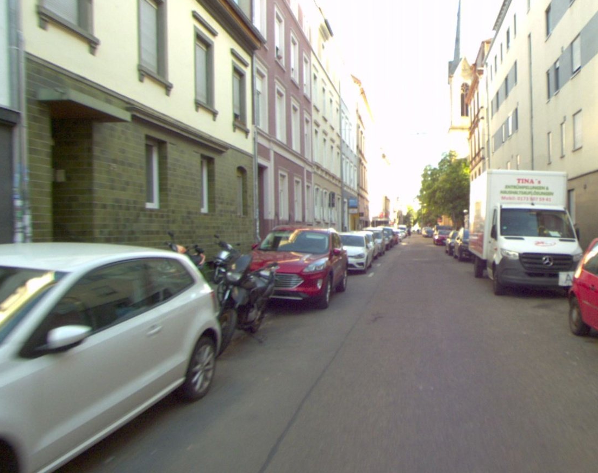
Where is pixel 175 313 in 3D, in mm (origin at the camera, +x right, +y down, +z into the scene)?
(-1018, 680, 4735)

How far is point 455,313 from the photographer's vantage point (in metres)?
9.22

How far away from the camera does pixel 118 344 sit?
3878mm

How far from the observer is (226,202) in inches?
622

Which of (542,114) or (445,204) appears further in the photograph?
(445,204)

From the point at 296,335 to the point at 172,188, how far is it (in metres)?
5.75

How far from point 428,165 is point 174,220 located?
5881cm

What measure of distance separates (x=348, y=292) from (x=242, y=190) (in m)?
6.03

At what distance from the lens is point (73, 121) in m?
9.35

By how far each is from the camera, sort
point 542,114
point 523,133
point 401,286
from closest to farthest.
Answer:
point 401,286 < point 542,114 < point 523,133

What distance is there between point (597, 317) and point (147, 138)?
31.5ft

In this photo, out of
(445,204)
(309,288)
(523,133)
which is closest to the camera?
(309,288)

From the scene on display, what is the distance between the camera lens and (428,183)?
6425 centimetres

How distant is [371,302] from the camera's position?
11472mm

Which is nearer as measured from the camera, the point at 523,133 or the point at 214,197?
the point at 214,197

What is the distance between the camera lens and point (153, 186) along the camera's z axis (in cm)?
1238

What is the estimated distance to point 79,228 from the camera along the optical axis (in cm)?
984

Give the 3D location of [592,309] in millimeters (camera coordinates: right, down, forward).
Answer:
(3657, 922, 5523)

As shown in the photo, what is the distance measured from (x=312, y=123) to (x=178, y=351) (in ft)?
80.7

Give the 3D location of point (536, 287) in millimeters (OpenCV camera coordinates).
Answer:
(5065, 1098, 9700)

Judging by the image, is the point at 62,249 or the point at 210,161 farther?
the point at 210,161

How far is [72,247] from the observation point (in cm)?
987

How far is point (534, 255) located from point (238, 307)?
21.6ft
